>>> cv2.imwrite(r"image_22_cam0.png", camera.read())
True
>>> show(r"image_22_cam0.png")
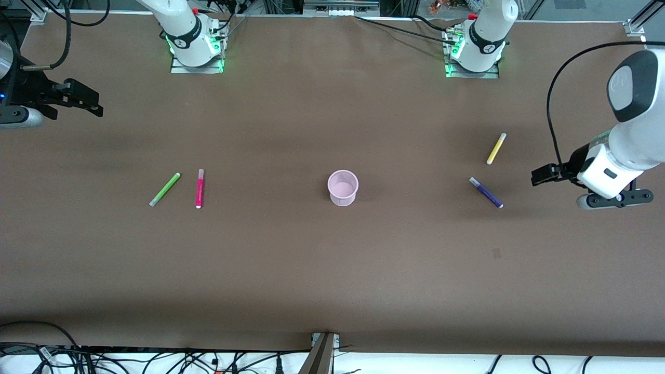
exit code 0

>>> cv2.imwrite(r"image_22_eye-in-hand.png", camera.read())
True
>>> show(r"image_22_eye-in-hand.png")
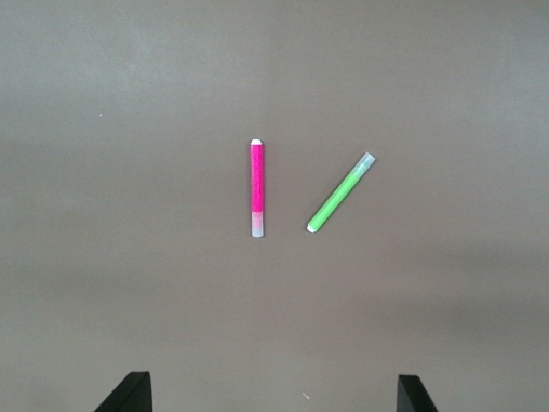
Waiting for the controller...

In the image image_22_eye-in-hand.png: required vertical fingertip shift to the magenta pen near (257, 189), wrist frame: Up 0.071 m.
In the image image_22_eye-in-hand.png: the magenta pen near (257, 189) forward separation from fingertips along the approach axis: 0.418 m.
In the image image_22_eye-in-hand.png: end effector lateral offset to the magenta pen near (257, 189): Left 0.051 m.
